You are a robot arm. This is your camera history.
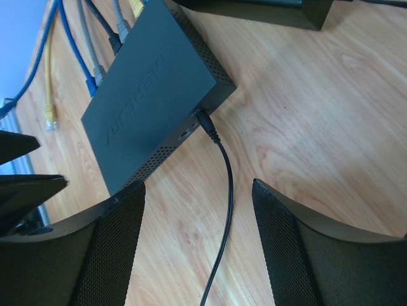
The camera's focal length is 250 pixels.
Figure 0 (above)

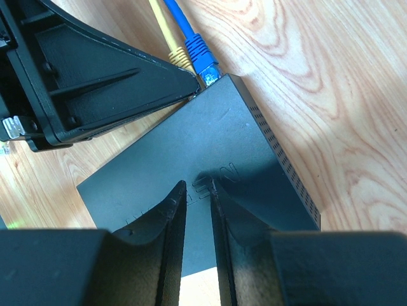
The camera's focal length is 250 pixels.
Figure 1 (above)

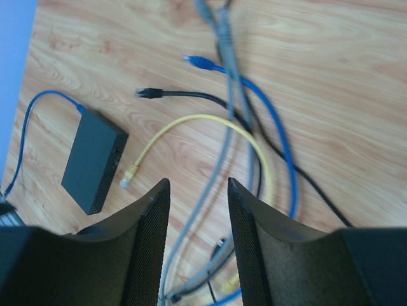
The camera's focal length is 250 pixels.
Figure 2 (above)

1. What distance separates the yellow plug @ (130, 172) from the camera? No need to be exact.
Roughly 40 cm from the viewpoint.
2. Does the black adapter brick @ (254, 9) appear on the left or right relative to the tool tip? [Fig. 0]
The answer is right.
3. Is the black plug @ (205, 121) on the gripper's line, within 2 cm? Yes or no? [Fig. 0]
yes
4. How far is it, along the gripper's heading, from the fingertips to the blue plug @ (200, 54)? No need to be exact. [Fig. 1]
I'd say 6 cm.
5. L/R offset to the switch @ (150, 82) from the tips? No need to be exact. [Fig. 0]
4 cm to the left.
